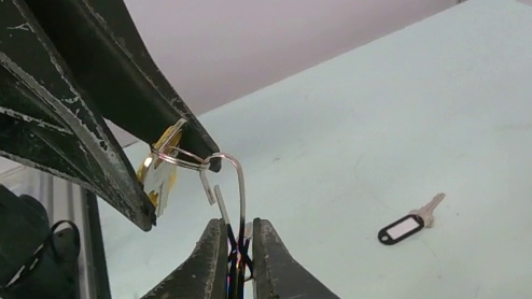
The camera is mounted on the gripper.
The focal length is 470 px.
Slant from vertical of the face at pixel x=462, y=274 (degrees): 90 degrees
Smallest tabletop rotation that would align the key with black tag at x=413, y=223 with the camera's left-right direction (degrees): 27 degrees
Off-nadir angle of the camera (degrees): 52 degrees
